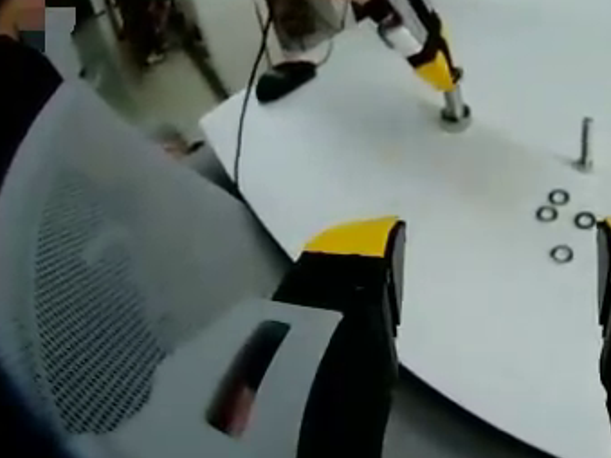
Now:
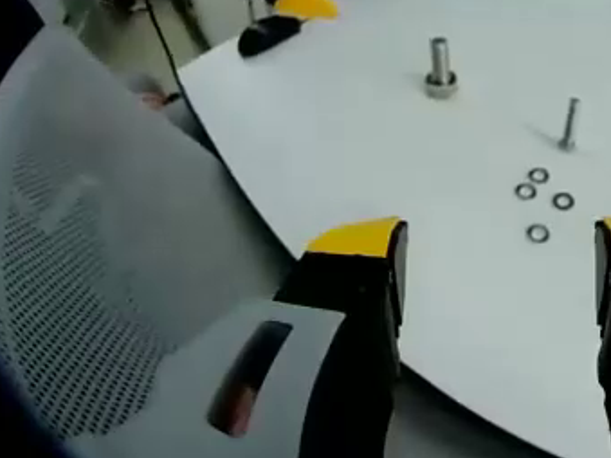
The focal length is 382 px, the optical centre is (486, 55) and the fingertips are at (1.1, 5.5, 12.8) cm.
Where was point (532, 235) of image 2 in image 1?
[555, 256]
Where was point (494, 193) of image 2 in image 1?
[513, 218]
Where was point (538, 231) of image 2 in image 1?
[561, 252]
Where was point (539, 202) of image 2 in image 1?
[561, 223]
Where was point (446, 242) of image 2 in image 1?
[467, 268]
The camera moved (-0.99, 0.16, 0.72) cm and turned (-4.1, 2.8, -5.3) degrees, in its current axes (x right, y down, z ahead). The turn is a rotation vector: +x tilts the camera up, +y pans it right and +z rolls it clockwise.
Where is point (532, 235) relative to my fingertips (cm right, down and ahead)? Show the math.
Match in image 1: (555, 256)
Lens distortion: too large to triangulate
Estimated depth ≈ 27.8 cm
Right of the camera ≈ 3.7 cm
Down from the camera ≈ 14.4 cm
Offset = (right, down, depth) - fingertips = (3.7, 14.4, 27.8) - (1.1, 5.5, 12.8) = (2.6, 8.9, 15.0) cm
Is that point where the fingertips would close? no
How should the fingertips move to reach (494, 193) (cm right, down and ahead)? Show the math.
Match in image 1: (513, 218)
Lens distortion: too large to triangulate
Estimated depth ≈ 31.4 cm
Right of the camera ≈ 0.7 cm
Down from the camera ≈ 12.0 cm
Offset = (right, down, depth) - fingertips = (0.7, 12.0, 31.4) - (1.1, 5.5, 12.8) = (-0.4, 6.5, 18.6) cm
Is that point where the fingertips would close? no
